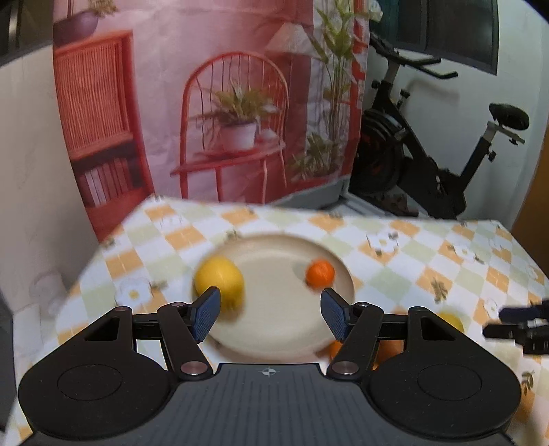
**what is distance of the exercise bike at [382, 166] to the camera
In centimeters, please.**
127.7 cm.

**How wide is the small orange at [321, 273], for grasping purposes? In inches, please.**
1.4 in.

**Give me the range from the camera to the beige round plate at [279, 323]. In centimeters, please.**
28.1 cm.

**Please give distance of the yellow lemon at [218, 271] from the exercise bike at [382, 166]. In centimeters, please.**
126.7 cm.

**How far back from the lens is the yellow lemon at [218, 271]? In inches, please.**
11.0 in.

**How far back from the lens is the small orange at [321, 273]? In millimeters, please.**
314 mm.

